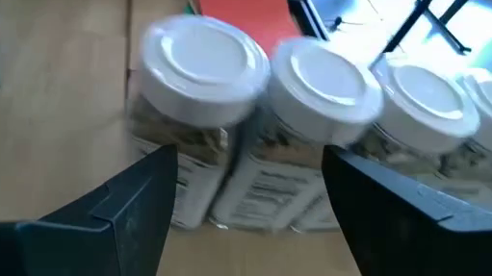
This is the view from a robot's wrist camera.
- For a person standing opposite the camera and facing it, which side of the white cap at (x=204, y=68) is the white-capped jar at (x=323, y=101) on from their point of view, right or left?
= left
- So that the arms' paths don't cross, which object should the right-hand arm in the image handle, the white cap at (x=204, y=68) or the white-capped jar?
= the white-capped jar
